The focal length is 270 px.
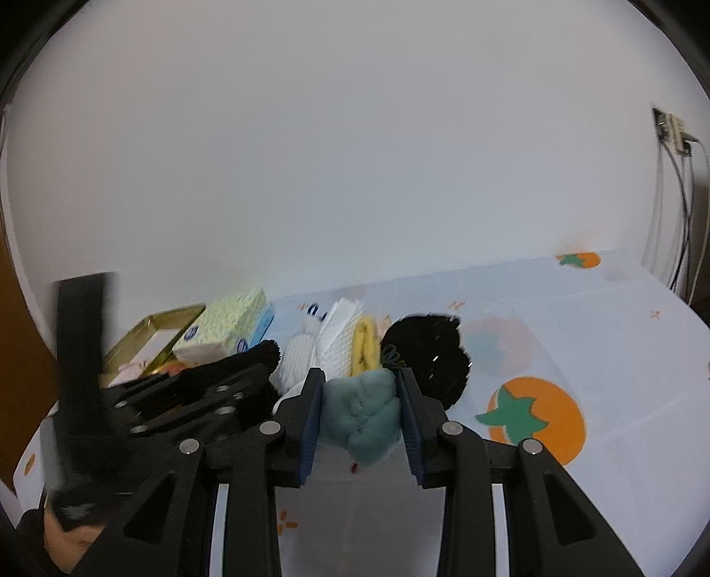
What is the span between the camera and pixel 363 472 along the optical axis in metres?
0.154

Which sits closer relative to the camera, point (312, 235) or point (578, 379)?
point (578, 379)

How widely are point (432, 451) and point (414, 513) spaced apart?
0.095 m

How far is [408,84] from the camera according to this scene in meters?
0.256

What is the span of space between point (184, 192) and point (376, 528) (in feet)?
1.611

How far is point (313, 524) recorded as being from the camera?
0.407 ft

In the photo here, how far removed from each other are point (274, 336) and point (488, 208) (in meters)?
0.337

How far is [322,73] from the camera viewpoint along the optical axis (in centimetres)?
25.6

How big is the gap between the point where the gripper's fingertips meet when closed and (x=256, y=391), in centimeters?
7.2

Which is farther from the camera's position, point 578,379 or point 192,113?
point 192,113

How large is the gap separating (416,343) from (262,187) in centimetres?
31.1

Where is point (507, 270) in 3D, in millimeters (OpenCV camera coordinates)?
(212, -50, 345)

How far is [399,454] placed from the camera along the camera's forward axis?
0.161 meters

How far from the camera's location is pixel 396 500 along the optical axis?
0.430 ft

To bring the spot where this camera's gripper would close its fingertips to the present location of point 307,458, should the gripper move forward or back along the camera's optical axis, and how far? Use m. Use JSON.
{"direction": "back", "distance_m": 0.059}

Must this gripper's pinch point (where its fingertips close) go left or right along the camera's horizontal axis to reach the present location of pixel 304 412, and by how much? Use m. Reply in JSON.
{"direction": "left", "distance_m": 0.018}

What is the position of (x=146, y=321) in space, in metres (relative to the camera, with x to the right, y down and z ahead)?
(-0.400, 0.029, 0.401)

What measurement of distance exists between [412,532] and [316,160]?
0.393m

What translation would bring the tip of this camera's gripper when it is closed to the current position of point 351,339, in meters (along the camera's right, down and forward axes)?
(-0.006, -0.013, 0.058)

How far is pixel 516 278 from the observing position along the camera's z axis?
323 millimetres

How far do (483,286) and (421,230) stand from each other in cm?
11.5

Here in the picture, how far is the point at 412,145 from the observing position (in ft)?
0.988

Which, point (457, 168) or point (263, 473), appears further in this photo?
point (457, 168)

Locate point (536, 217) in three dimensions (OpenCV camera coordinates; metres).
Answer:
(0.262, -0.130, 0.325)

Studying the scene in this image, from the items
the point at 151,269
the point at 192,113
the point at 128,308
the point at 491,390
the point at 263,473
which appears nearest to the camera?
the point at 263,473

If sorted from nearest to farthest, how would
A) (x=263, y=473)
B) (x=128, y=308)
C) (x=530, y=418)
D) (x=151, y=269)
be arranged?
(x=263, y=473) → (x=530, y=418) → (x=151, y=269) → (x=128, y=308)

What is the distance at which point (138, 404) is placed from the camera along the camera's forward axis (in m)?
0.118
